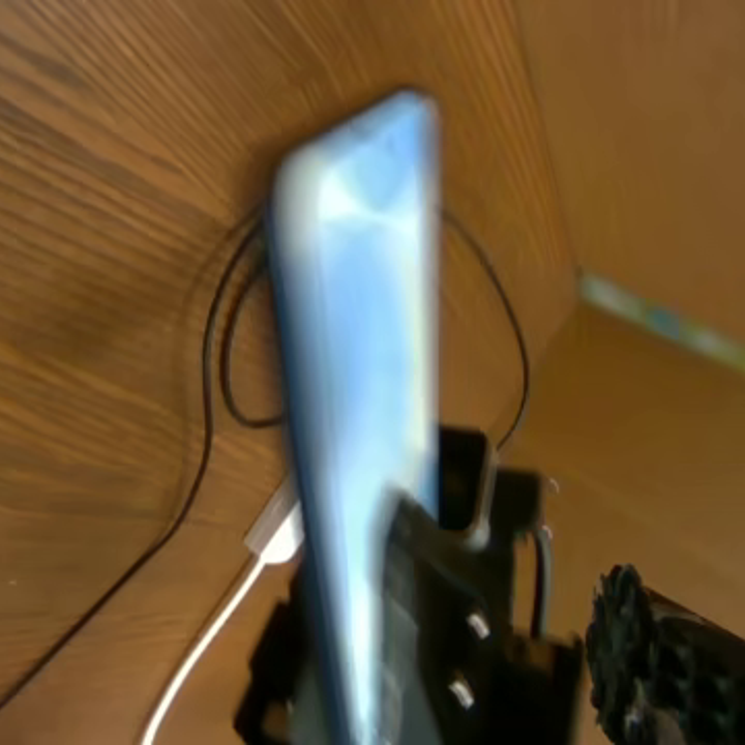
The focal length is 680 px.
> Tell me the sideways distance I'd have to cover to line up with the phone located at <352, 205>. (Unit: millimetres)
12 to the right
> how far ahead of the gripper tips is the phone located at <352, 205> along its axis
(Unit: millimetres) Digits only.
42
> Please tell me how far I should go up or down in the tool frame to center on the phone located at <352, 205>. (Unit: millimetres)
48 up
